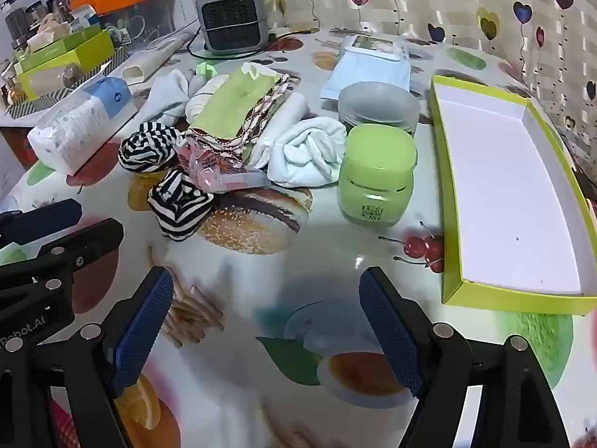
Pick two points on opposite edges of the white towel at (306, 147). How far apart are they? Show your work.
Physical span ≈ 5.1 cm
Opposite edges: (306, 120), (306, 186)
Span in the image = 186 − 120 = 66 px
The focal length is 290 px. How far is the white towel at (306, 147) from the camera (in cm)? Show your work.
Distance from the camera = focal length × physical span / span in the image = 290 × 5.1 / 66 = 22.4 cm
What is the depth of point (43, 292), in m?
0.082
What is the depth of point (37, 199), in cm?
29.4
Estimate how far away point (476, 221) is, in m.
0.189
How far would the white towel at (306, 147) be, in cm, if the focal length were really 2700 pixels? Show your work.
Distance from the camera = focal length × physical span / span in the image = 2700 × 5.1 / 66 = 208.6 cm
